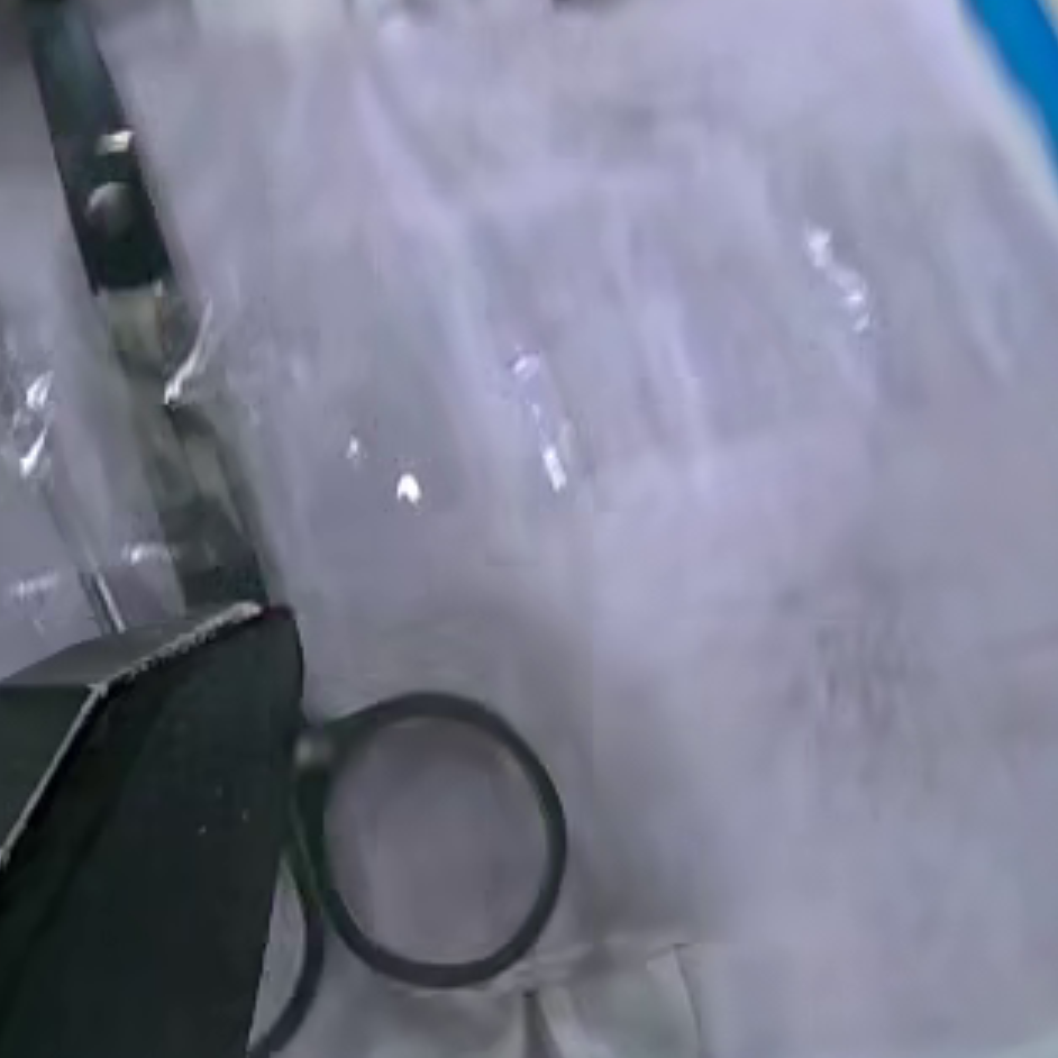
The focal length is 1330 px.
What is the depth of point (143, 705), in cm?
7.3
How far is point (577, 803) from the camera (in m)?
0.124
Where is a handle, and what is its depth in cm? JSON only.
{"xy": [335, 749], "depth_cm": 12.3}
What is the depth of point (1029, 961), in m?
0.121
